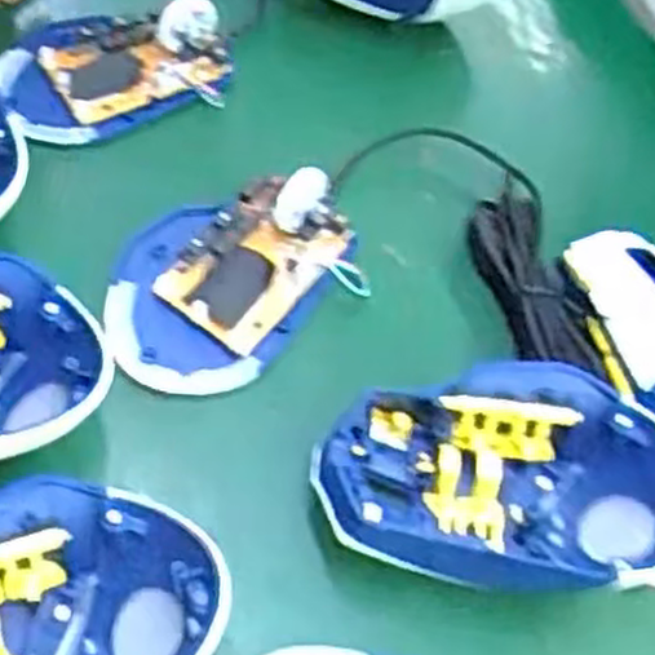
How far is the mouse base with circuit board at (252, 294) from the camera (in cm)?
38.1
